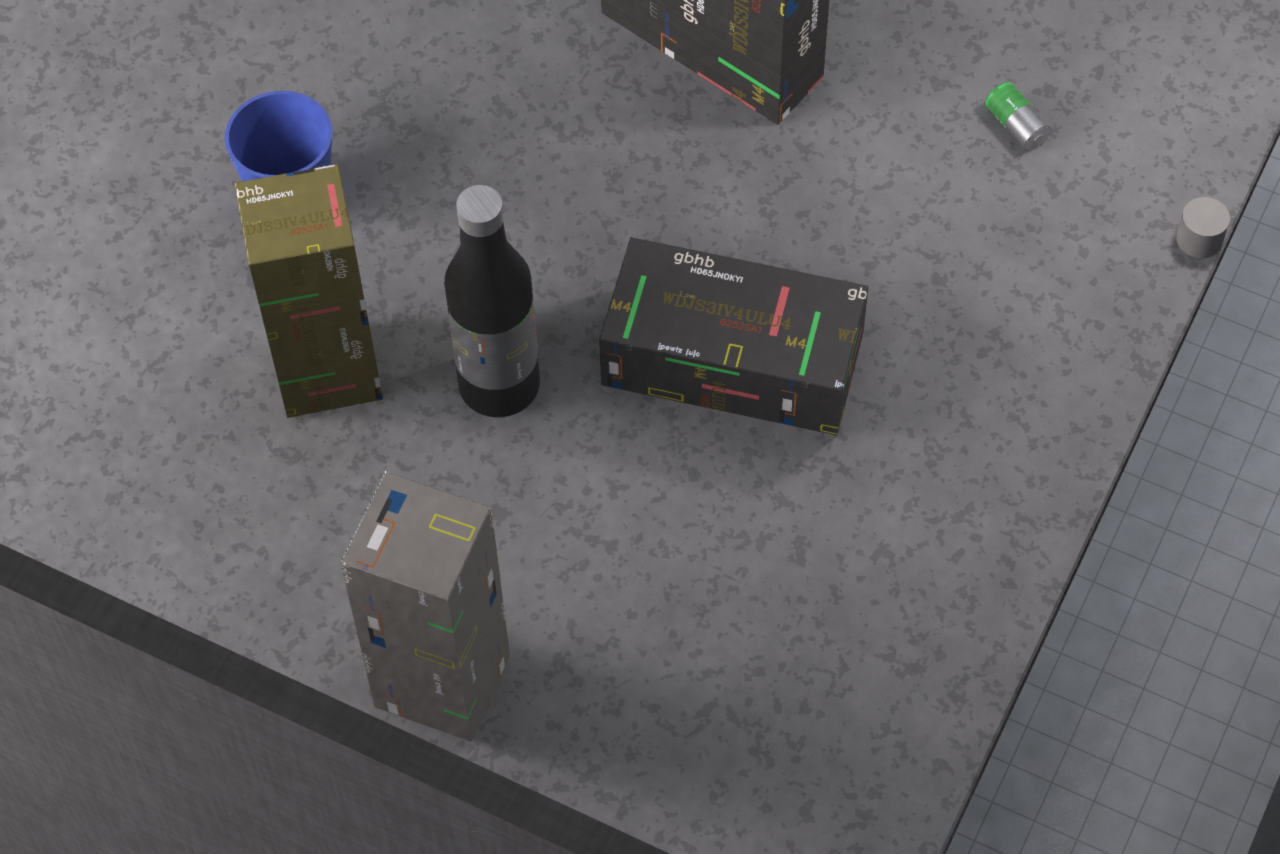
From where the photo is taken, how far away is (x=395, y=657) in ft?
5.88

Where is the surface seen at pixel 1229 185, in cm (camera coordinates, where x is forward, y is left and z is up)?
(208.8, -44.8, 18.3)

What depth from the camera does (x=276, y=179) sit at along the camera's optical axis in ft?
6.08

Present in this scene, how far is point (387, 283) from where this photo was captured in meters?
2.05

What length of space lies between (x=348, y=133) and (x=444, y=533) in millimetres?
523

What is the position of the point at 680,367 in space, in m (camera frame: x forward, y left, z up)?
(1.956, -0.029, 0.042)

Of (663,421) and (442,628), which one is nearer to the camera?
(442,628)

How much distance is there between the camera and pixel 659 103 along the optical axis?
213.3 centimetres

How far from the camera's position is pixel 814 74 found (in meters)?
2.12

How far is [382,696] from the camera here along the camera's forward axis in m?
1.86

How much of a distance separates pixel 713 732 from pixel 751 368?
25.9 centimetres

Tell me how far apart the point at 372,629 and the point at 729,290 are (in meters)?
0.39

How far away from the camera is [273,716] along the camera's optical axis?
1.37 meters

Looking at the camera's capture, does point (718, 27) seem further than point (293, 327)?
Yes

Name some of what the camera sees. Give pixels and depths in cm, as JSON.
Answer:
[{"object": "box", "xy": [428, 604], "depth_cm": 169.5}]

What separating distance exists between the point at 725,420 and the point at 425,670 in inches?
12.95

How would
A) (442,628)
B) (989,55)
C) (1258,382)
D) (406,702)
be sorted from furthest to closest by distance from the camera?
(1258,382) → (989,55) → (406,702) → (442,628)

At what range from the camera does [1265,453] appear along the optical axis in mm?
2965
